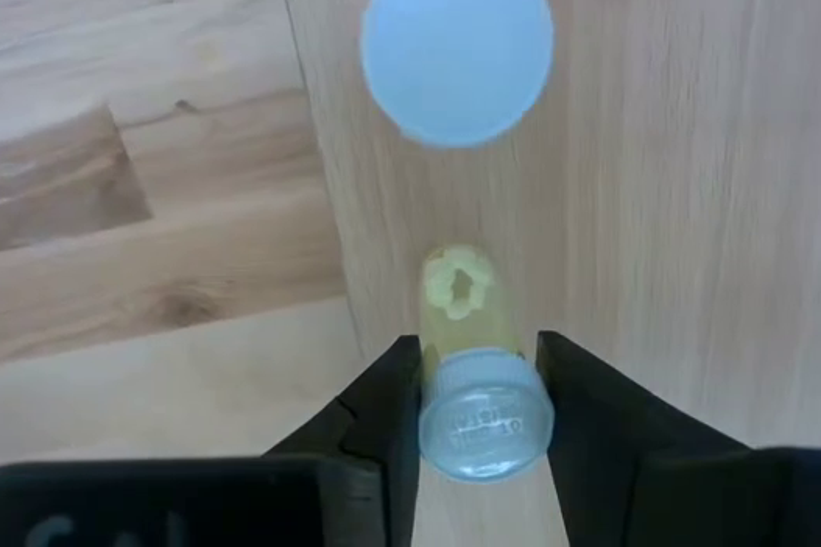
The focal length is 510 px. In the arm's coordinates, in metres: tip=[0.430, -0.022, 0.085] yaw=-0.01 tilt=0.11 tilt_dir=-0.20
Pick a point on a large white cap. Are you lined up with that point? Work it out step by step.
Large white cap: pixel (486, 421)
Spot straight below the gripper: (473, 359)
Offset right in the image ≈ -0.003 m
Offset up in the image ≈ 0.004 m
Image right, in the arm's axes = (cos(yaw), sin(yaw)) = (cos(-0.01), sin(-0.01)) = (1.000, -0.010)
Image up, in the arm's axes = (-sin(yaw), cos(yaw)) = (0.010, 1.000)
Move = offset right · image right + offset up · image up = -0.003 · (1.000, -0.010) + 0.004 · (0.010, 1.000) = (-0.003, 0.004) m
Goal = tip + move = (0.430, -0.022) + (-0.003, 0.004) = (0.427, -0.018) m
Length of the move = √((-0.003)² + 0.004²) = 0.005 m
Lined up (within 0.02 m)? 0.005 < 0.02, so yes
